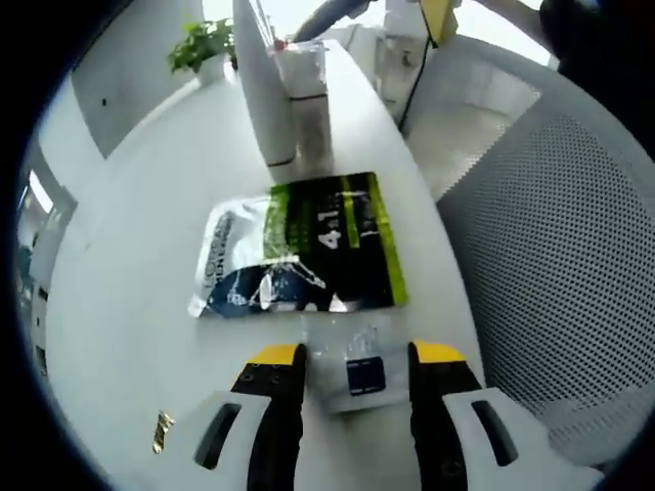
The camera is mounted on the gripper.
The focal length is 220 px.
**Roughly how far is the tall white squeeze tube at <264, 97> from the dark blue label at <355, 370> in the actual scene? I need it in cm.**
17.9

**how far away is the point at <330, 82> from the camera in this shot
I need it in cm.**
34.9

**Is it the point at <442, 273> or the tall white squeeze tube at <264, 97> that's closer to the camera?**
tall white squeeze tube at <264, 97>

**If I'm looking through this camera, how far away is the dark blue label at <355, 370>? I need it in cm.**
11.4

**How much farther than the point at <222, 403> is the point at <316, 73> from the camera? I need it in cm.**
5.8

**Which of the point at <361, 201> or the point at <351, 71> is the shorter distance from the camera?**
point at <361, 201>

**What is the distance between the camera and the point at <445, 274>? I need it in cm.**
14.3

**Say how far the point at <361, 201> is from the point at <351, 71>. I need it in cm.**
46.9

